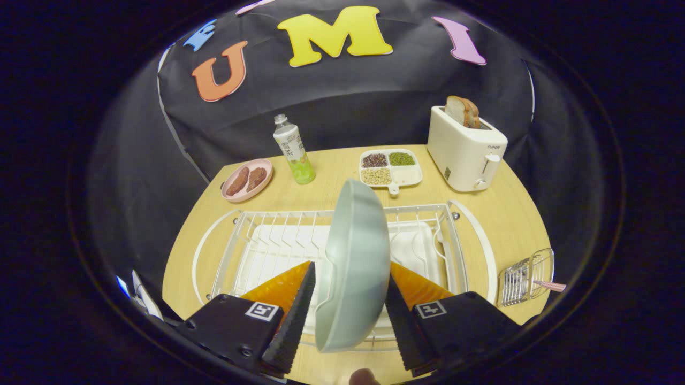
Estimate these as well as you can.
What's the difference between how far the pink dish seen at column 247, row 180 is and how far the bottle seen at column 293, row 149 is from the camera? 13.3cm.
Tell me the distance from the camera to the surface at column 269, row 85. 44.6cm.
How far into the scene is the toaster seen at column 465, row 152, counting from the camera? 28.6cm.
Give the 3D distance separating the divided tray seen at column 391, row 168 and the dish rack seen at column 256, row 241. 41.1cm.
What's the depth of the divided tray seen at column 391, row 168 in this frame? 46.9cm.
Compare the depth of the surface at column 272, row 170 and the dish rack seen at column 256, row 241; which is closer to the camera? The dish rack seen at column 256, row 241.
How far is the bottle seen at column 293, row 149 away from the pink dish seen at column 247, row 180? 26.3cm.
